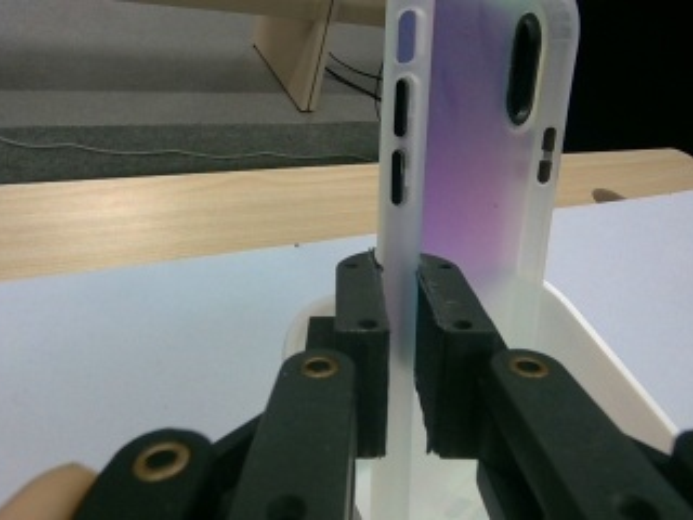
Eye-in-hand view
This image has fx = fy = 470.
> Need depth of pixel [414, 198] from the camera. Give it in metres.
About 0.106 m.
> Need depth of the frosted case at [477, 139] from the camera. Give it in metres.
About 0.161 m.
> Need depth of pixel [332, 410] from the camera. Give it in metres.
About 0.063 m.
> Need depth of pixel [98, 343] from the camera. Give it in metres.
About 0.210 m.
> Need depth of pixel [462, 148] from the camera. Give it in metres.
About 0.160 m.
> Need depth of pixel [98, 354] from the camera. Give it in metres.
About 0.206 m.
